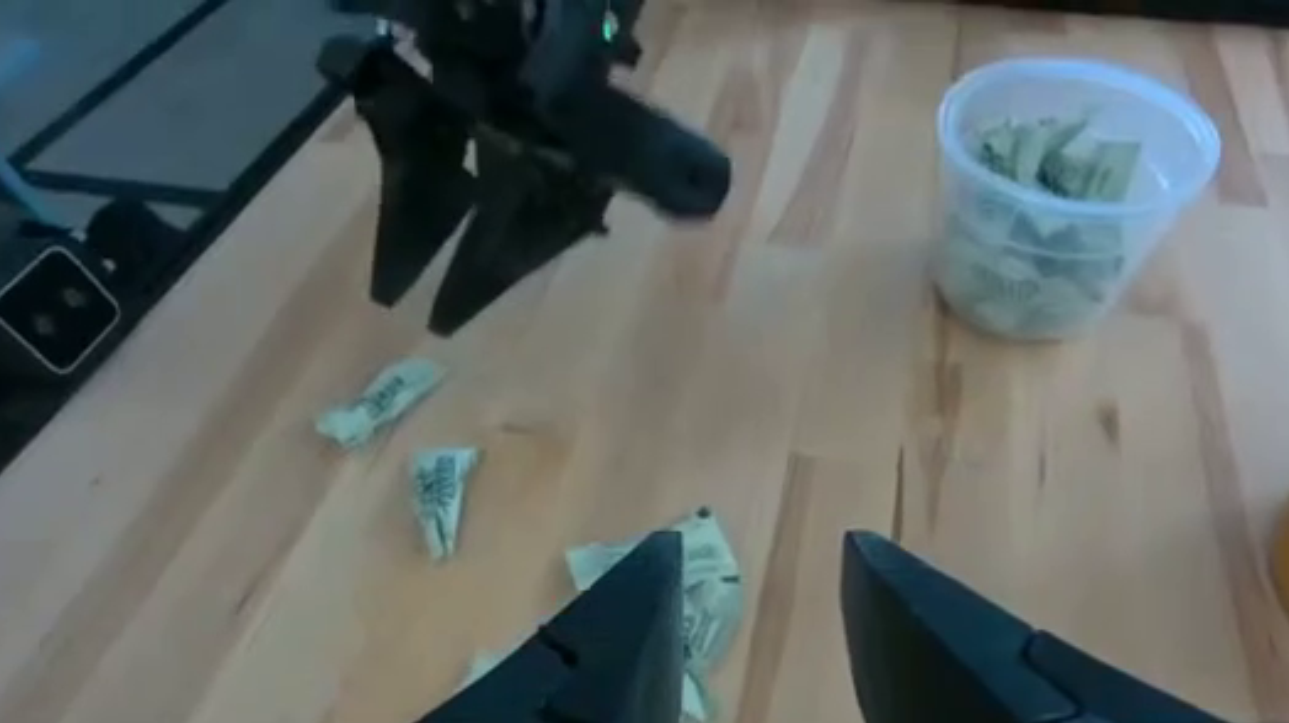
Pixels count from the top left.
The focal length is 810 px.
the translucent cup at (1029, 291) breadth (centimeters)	9
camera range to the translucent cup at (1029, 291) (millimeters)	318
